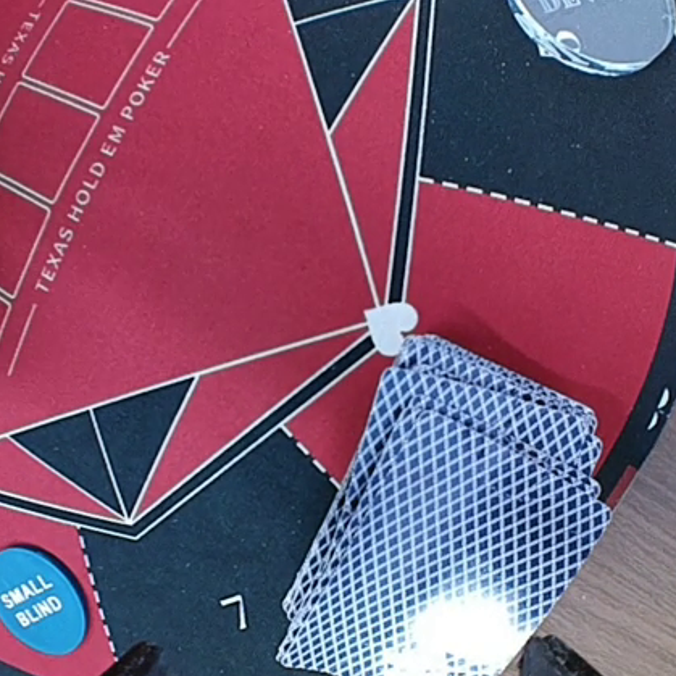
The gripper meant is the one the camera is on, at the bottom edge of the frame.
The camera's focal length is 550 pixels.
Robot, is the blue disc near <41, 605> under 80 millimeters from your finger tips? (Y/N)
N
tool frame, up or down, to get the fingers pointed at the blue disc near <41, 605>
down
